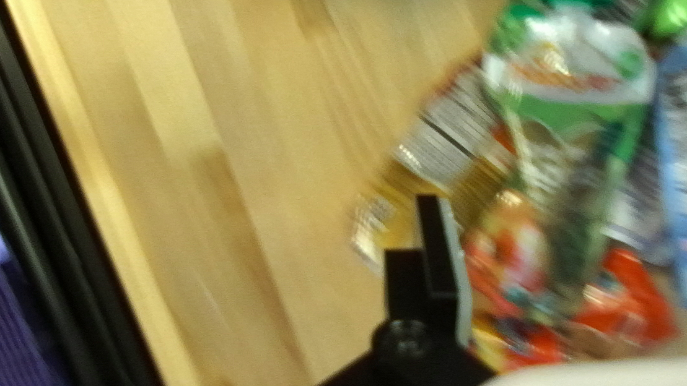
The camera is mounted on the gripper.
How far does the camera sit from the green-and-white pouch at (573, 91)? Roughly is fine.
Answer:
29 centimetres
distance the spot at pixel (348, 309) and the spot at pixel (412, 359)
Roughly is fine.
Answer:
24 centimetres
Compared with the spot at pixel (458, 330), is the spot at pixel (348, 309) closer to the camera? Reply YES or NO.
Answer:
NO
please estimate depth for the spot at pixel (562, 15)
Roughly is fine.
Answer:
28 centimetres
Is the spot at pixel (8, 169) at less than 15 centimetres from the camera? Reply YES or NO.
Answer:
NO
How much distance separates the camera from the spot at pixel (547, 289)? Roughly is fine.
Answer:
30 centimetres
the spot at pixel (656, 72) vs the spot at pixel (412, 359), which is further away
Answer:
the spot at pixel (656, 72)
